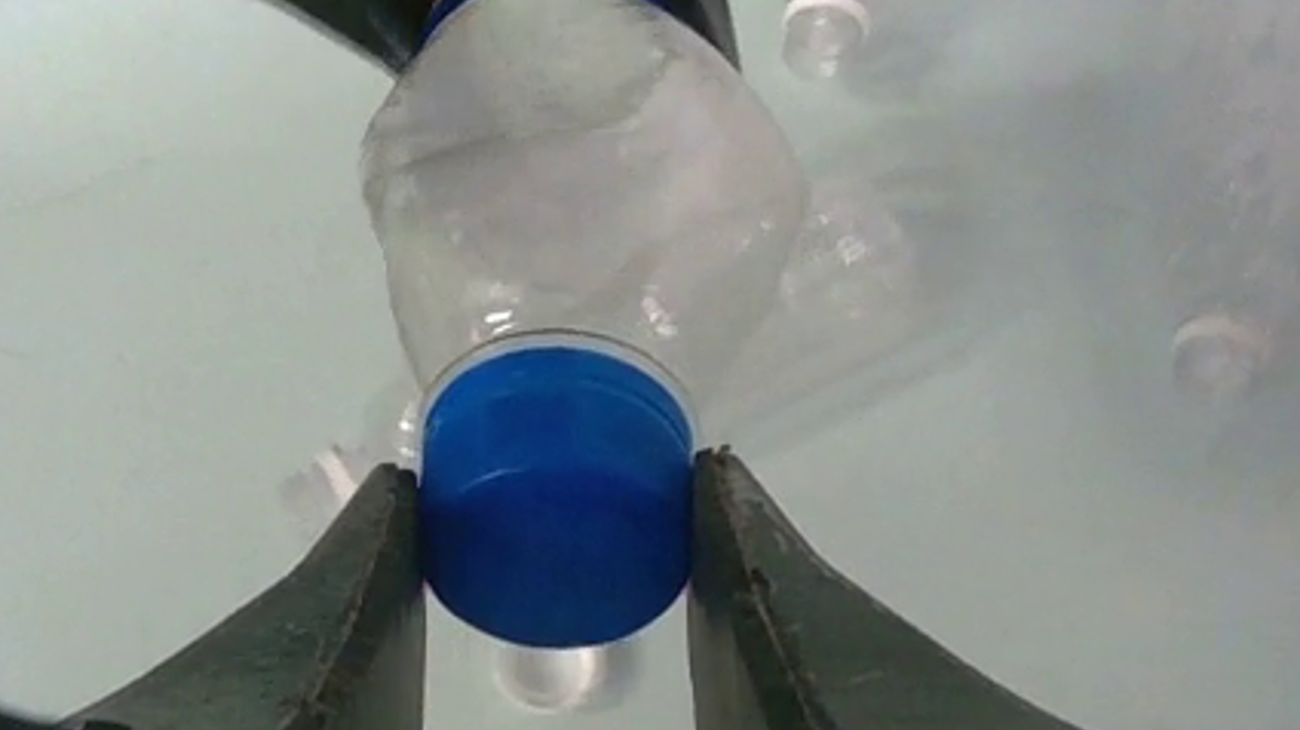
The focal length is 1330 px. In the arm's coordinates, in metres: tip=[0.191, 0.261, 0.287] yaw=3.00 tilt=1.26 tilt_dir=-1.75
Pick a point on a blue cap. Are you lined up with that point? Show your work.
Blue cap: at (559, 427)
Going straight down, the gripper lands at: (560, 482)
Error right in the image ~ -0.002 m
Error up in the image ~ 0.000 m
Image right, in the arm's axes = (cos(yaw), sin(yaw)) = (cos(3.00), sin(3.00)) = (-0.990, 0.141)
Image up, in the arm's axes = (-sin(yaw), cos(yaw)) = (-0.141, -0.990)
Move = error right * image right + error up * image up = -0.002 * (-0.990, 0.141) + 0.000 * (-0.141, -0.990) = (0.002, 0.000) m
Goal = tip + move = (0.191, 0.261) + (0.002, 0.000) = (0.193, 0.261) m
Length of the move = sqrt(0.002**2 + 0.000**2) = 0.002 m
Lined up (within 0.02 m)? 0.002 < 0.02, so yes
